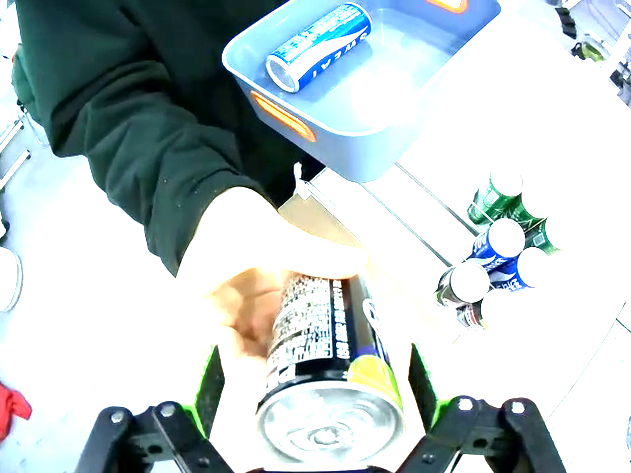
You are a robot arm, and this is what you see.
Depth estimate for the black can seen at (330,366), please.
~10.6cm.
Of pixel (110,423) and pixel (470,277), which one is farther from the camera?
Pixel (470,277).
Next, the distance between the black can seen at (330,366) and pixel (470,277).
~37.1cm.
